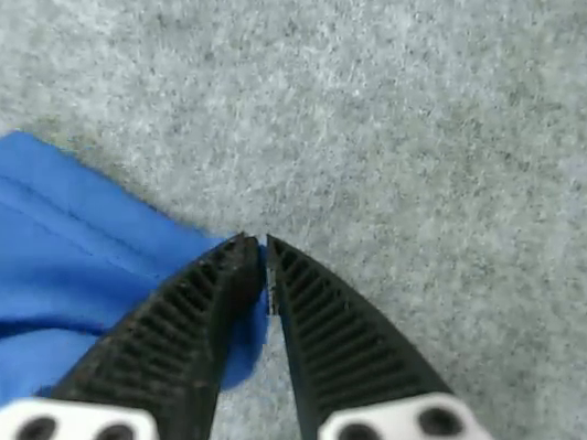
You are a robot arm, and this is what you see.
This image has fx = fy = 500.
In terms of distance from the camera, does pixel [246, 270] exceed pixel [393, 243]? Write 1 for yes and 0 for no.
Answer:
0
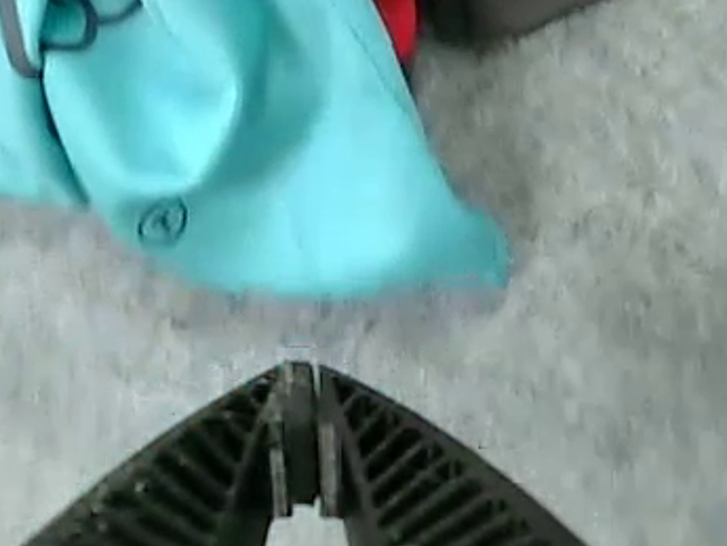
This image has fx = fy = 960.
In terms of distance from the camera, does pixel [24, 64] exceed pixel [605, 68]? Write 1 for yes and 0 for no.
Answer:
0
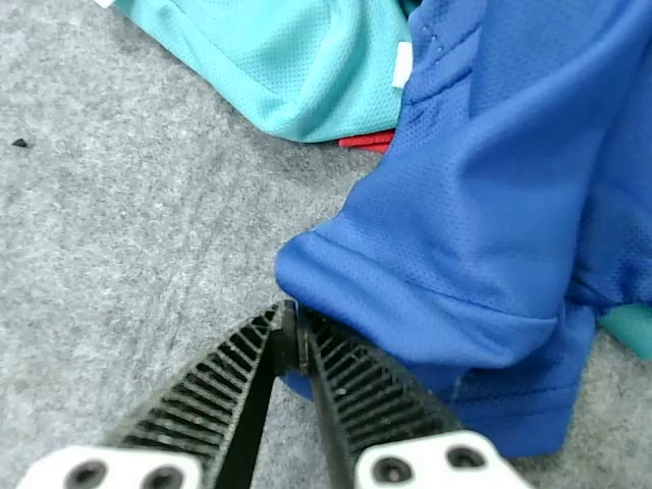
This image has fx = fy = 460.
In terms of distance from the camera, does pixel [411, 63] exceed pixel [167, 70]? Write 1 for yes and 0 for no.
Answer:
0
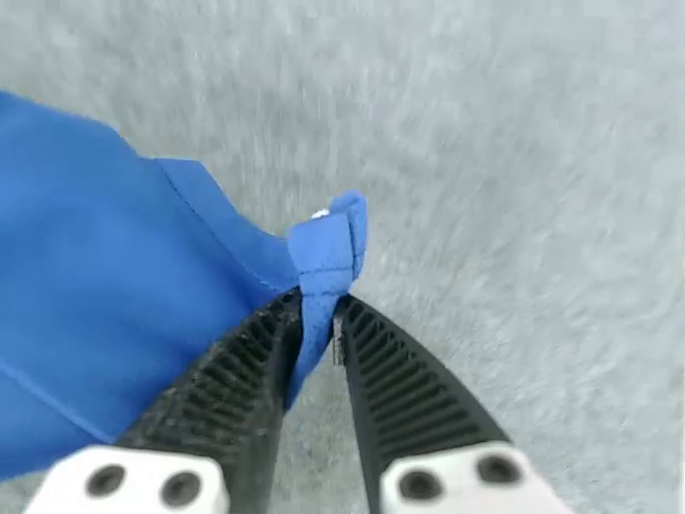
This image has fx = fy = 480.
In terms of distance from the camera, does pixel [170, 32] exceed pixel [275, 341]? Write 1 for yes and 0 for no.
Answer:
1
